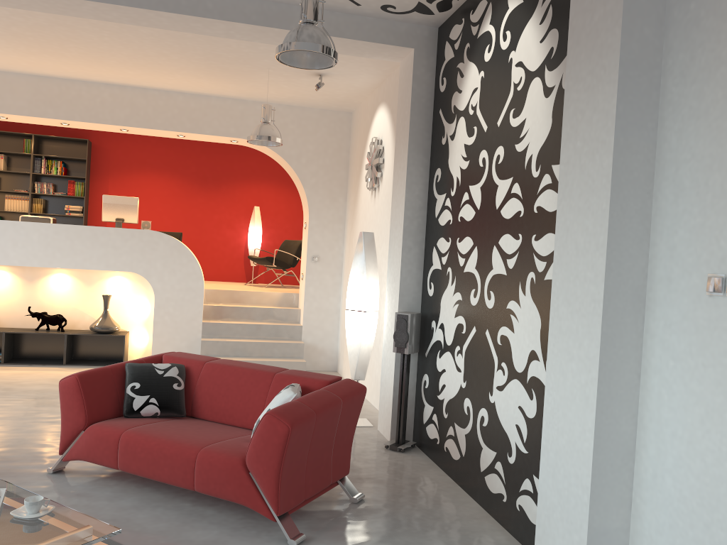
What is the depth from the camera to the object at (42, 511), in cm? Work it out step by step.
Edges: (12, 510), (52, 510)
True span across the view ≈ 18.0 cm
Span in the image = 52 − 12 = 40 px
Focal length ≈ 630 px
Depth = focal length × true span / span in the image = 630 × 18.0 / 40 = 283.5 cm
